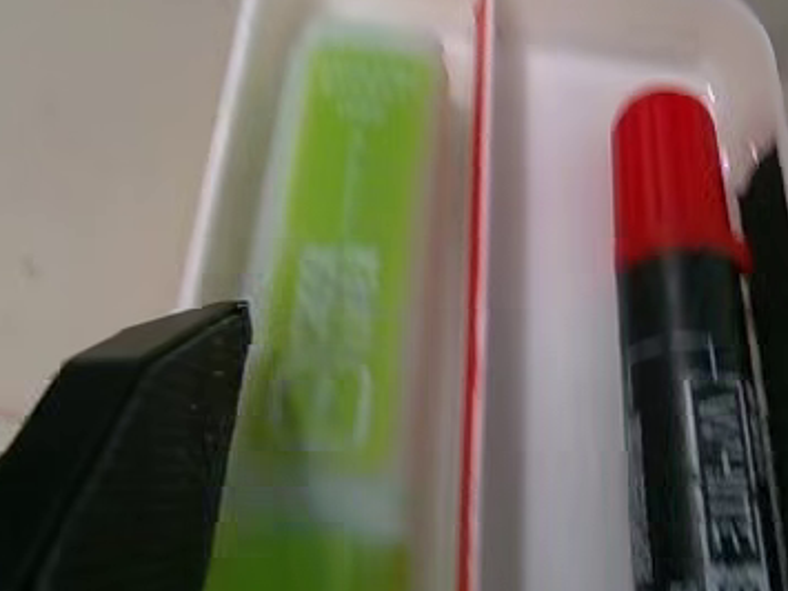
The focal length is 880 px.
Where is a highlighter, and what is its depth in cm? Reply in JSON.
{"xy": [329, 474], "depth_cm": 10.2}
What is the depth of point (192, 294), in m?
0.120
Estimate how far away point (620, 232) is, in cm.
13.0
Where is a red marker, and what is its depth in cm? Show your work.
Position in the image: (687, 318)
Endpoints: (631, 454), (766, 445)
Apparent size = √((766 - 631)² + (454 - 445)²) = 135 px
Physical size ≈ 1.7 cm
Distance = focal length × physical size / apparent size = 880 × 1.7 / 135 = 11.1 cm
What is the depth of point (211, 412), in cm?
8.8
